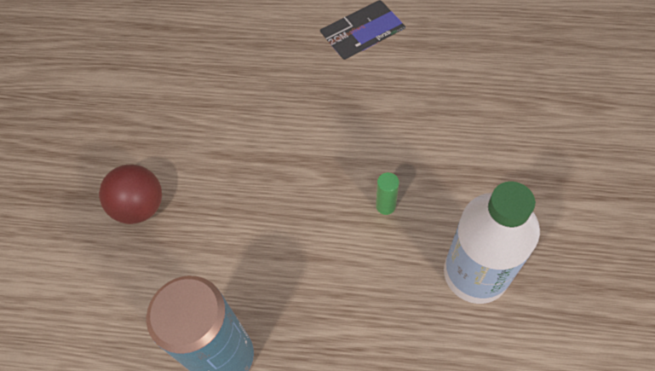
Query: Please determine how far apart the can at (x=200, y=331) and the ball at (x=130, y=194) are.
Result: 7.7 in
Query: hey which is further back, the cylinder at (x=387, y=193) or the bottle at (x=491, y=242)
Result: The cylinder
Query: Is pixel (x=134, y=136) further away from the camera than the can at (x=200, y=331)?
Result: Yes
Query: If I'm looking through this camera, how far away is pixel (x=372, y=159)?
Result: 23.5 in
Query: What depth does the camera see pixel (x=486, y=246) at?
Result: 16.9 in
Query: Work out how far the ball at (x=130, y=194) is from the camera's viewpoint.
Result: 20.8 in
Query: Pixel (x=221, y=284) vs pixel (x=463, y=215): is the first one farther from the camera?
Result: Yes
